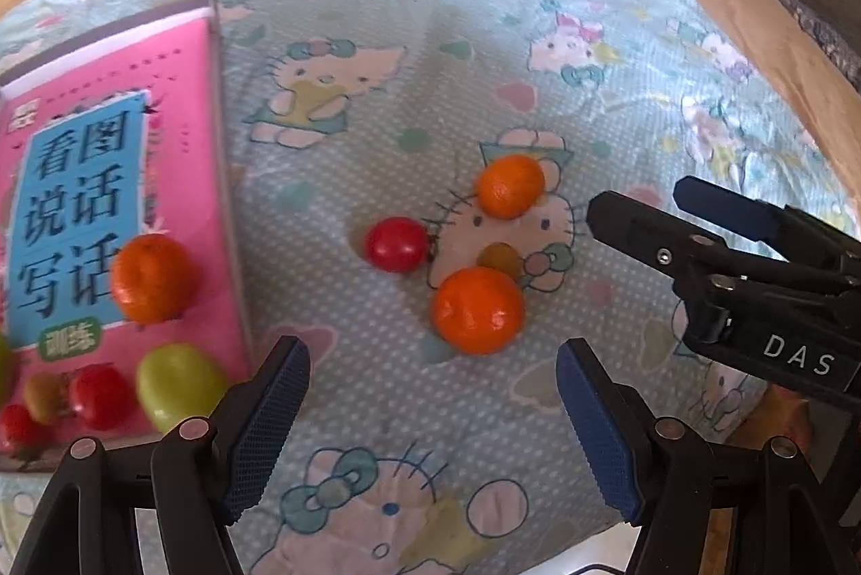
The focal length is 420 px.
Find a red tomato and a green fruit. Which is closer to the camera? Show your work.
Red tomato: pixel (398, 244), depth ≈ 20.3 cm
Green fruit: pixel (182, 383), depth ≈ 12.8 cm
Depths: 12.8 < 20.3
Closer: green fruit
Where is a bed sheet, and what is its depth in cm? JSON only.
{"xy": [394, 54], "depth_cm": 29.1}
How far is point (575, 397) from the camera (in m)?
0.10
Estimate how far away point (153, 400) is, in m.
0.12
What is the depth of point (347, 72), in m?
0.28
